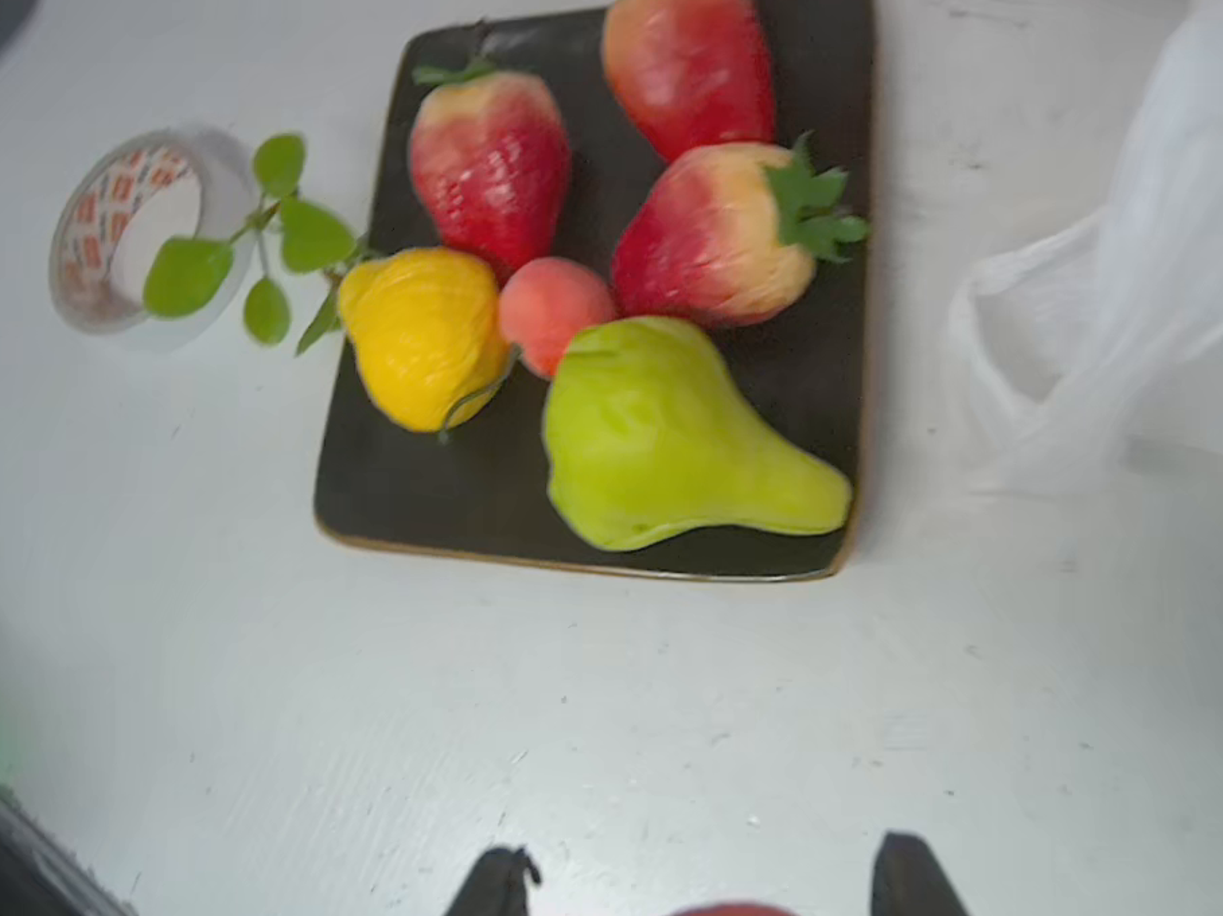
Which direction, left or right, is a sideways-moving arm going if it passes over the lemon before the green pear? Right.
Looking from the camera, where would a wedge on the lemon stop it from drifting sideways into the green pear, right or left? Right.
